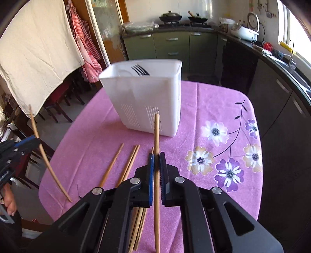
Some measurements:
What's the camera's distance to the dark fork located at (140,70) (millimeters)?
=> 210 mm
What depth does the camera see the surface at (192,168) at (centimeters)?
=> 22.0 cm
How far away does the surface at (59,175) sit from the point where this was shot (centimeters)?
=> 24.3 cm
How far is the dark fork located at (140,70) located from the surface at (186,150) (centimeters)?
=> 18.7 cm
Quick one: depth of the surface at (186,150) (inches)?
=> 9.7 in
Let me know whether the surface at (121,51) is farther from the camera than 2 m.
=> no
